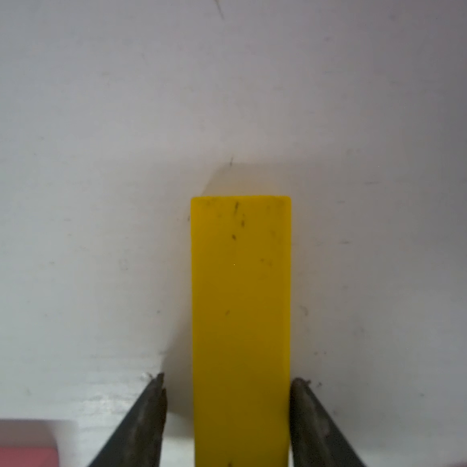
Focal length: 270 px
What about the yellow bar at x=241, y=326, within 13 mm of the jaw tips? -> no
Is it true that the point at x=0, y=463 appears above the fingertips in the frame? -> no
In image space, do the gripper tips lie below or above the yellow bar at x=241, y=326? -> below
